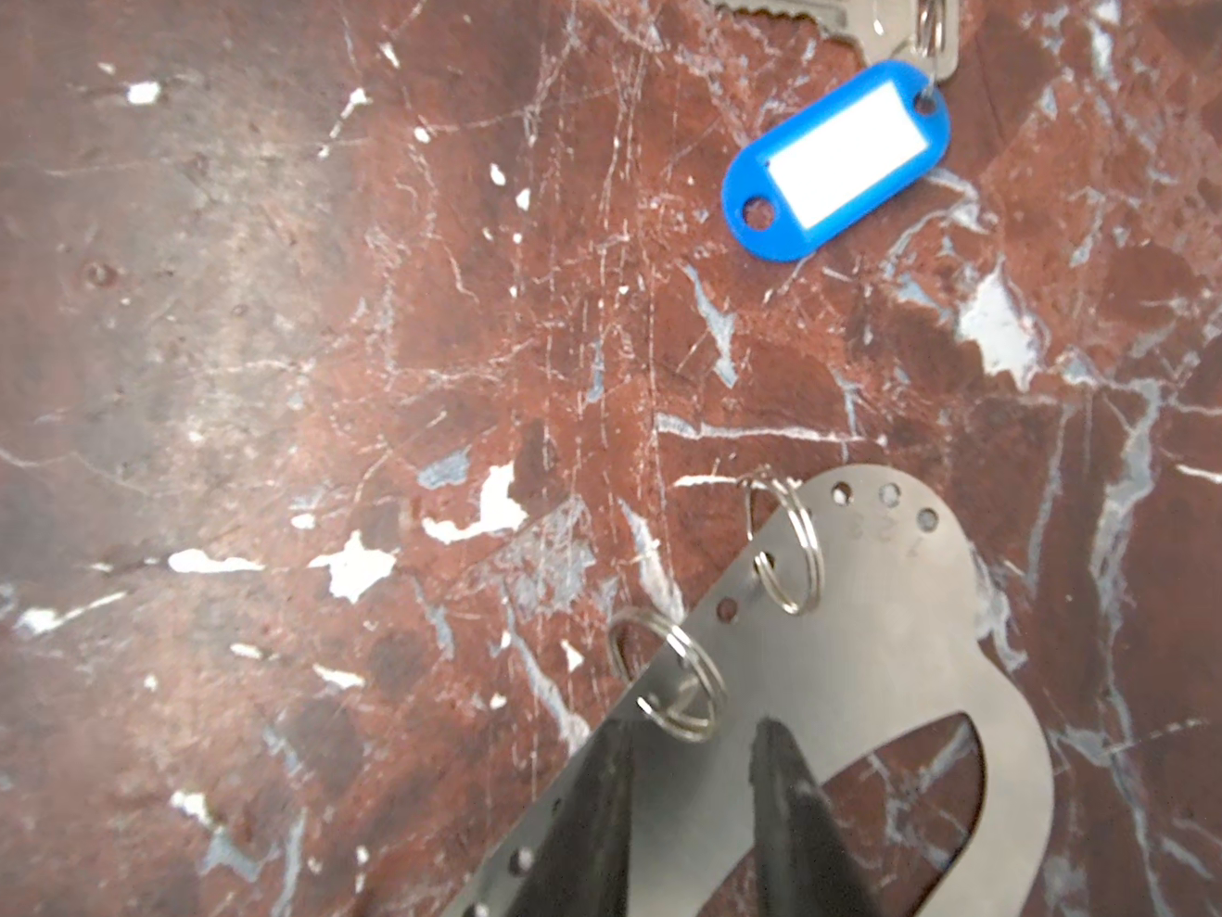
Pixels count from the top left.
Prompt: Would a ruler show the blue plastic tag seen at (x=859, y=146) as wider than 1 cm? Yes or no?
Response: yes

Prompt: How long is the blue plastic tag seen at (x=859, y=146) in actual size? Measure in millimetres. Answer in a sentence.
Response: Tip to tip, the blue plastic tag seen at (x=859, y=146) measures about 48 mm.

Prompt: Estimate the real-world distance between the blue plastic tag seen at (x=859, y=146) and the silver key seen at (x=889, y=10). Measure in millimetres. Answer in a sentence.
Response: The estimated distance from the silver key seen at (x=889, y=10) to the blue plastic tag seen at (x=859, y=146) is 29 mm.

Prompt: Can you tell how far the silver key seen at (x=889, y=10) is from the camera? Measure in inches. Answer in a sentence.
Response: The z-distance from the camera to the silver key seen at (x=889, y=10) is 4.9 in.

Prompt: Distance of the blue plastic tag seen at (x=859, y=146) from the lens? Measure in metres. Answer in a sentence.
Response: The blue plastic tag seen at (x=859, y=146) appears at a camera distance of 0.120 m.

